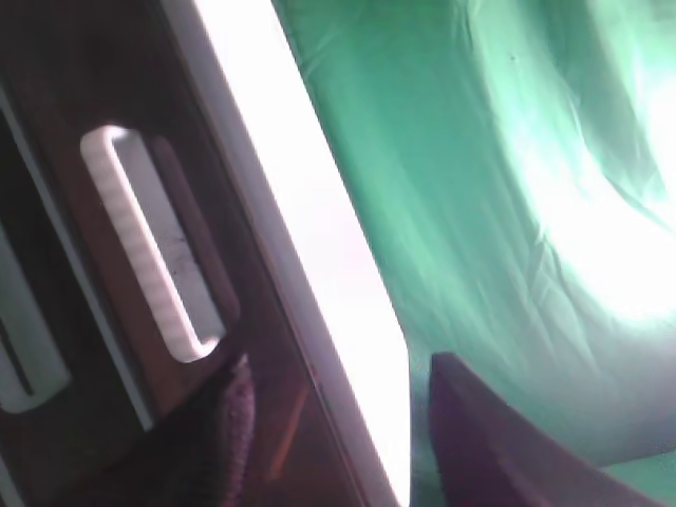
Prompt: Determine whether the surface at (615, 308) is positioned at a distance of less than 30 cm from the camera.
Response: no

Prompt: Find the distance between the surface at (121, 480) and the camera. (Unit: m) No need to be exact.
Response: ~0.07 m

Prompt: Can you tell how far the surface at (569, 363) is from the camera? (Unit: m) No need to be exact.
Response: ~0.47 m

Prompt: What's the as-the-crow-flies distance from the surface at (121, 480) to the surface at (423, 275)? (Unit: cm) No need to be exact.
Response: ~43 cm

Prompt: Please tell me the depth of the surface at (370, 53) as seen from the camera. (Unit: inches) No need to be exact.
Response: ~18 in

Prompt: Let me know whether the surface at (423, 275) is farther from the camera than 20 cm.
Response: yes

